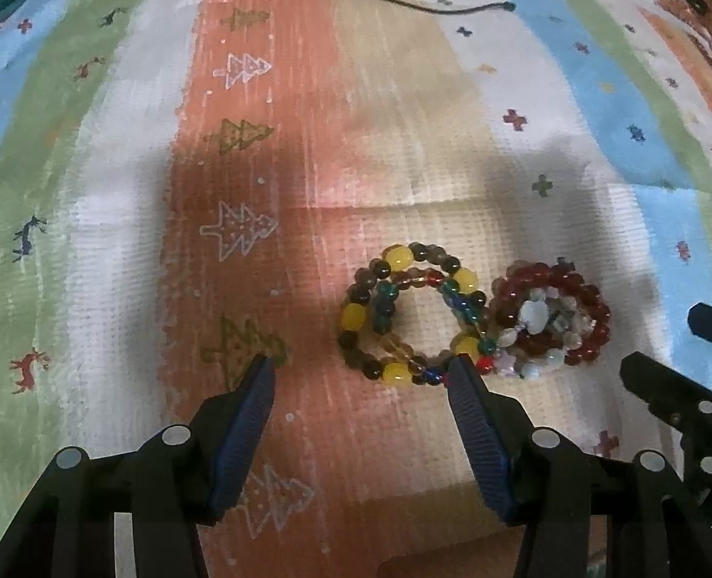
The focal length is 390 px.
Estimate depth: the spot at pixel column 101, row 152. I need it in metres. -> approximately 0.198 metres
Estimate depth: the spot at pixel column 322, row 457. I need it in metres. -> approximately 0.166 metres
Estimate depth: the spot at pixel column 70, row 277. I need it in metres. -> approximately 0.175 metres
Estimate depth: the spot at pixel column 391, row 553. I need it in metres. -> approximately 0.156 metres
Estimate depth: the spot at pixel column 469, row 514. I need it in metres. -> approximately 0.166 metres
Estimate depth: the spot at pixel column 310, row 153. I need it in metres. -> approximately 0.218 metres
